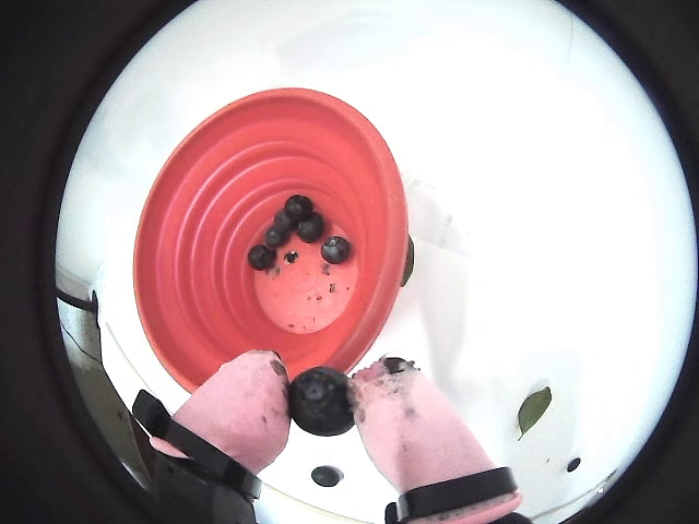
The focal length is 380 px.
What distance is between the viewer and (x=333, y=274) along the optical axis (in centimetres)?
23.7

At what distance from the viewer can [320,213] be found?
23.2cm

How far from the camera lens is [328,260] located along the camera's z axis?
233 millimetres

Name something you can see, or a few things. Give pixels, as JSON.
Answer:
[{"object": "cup", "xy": [197, 218]}, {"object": "green leaf", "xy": [533, 409]}]
